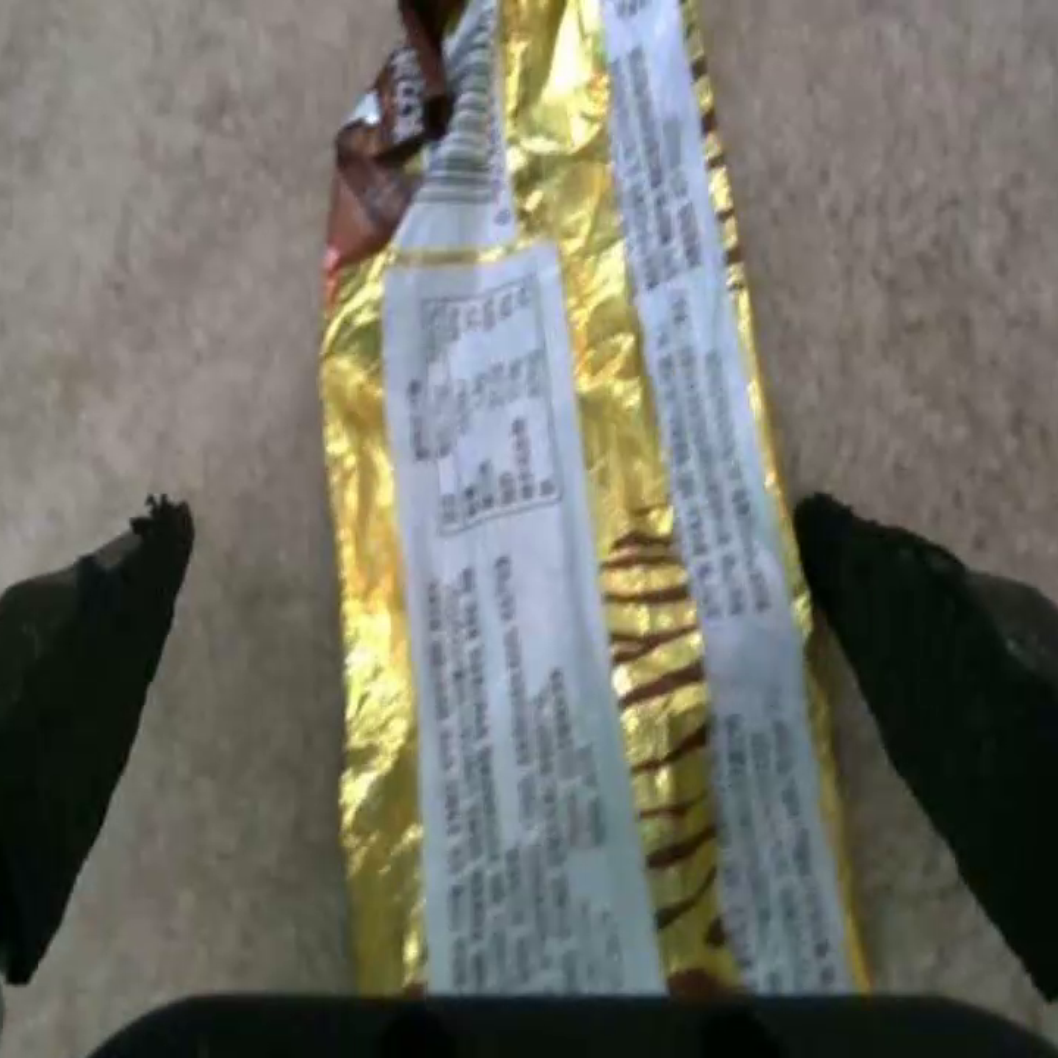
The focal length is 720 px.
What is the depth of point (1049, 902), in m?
0.077
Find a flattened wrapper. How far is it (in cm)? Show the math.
Position in the image: (542, 587)
Edges: (334, 510), (780, 489)
Size in pixels = sqrt((780 - 334)**2 + (510 - 489)**2) = 446 px
Real size ~ 7.4 cm
Distance = focal length * real size / size in pixels = 720 * 7.4 / 446 = 11.9 cm
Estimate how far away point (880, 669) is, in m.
0.100
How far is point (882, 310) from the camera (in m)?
0.120
